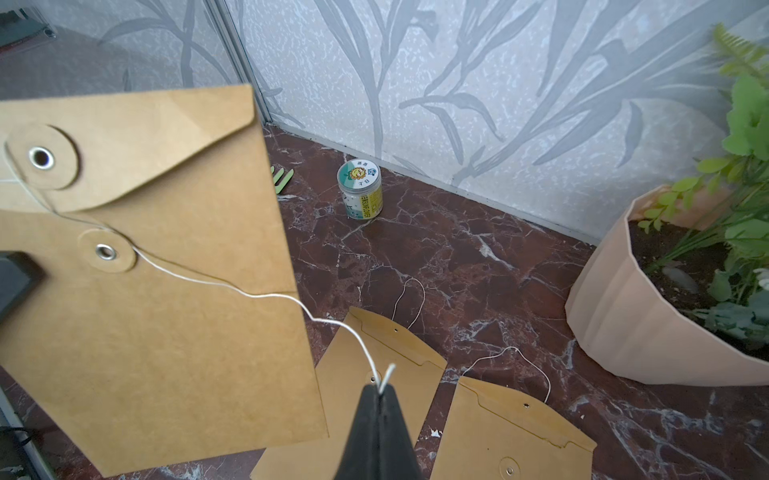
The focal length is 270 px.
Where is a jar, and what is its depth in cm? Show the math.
Position in the image: (359, 177)
Edges: (341, 191), (381, 187)
Apparent size = √((381 − 341)² + (191 − 187)²) = 40 px
Real size ≈ 7.5 cm
Distance from the camera = focal length × real size ÷ apparent size = 270 × 7.5 ÷ 40 = 50.6 cm
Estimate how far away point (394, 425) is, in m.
0.073
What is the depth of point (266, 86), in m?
0.735
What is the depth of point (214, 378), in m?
0.177
